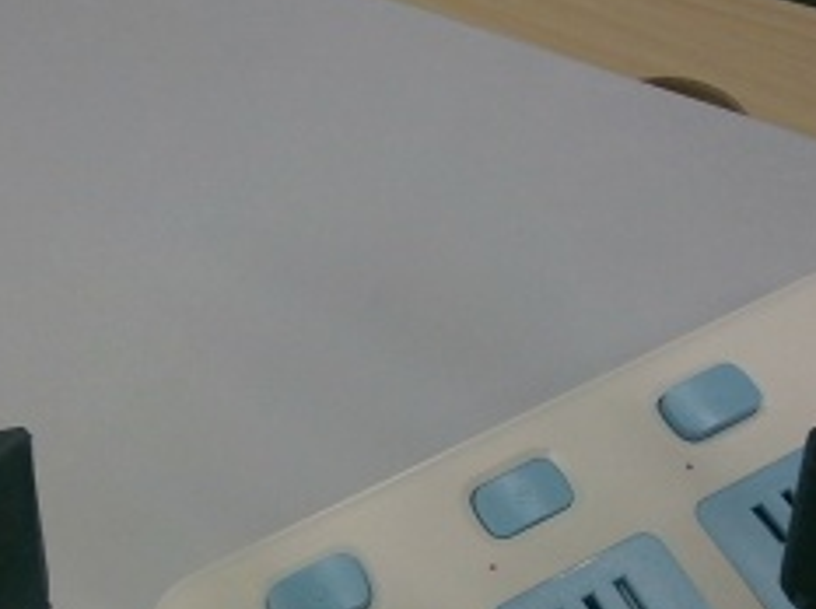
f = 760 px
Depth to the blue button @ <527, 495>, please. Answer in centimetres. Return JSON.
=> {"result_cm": 14.3}
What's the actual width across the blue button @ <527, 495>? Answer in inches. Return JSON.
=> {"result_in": 0.4}
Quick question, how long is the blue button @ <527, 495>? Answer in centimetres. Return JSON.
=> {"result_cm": 1.7}
